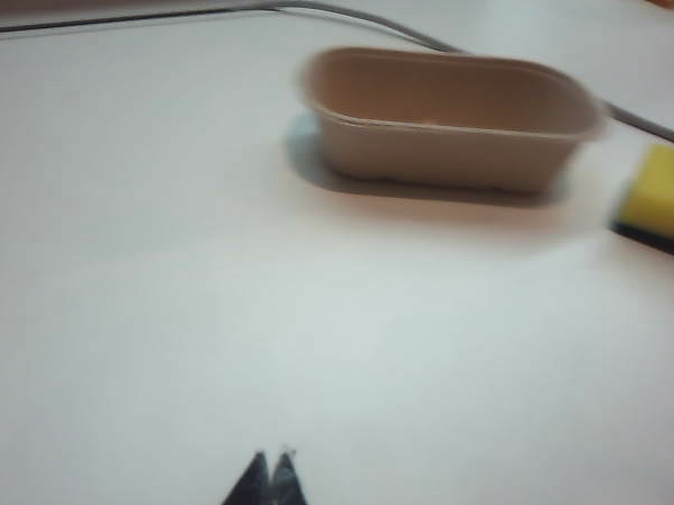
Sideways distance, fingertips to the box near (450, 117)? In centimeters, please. 9.8 right
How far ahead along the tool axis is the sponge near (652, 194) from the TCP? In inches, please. 8.2
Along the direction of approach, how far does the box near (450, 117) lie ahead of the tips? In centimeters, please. 31.3
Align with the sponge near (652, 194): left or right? right
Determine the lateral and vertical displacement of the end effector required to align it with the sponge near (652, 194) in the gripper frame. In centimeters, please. 19.0 right and 2.1 down
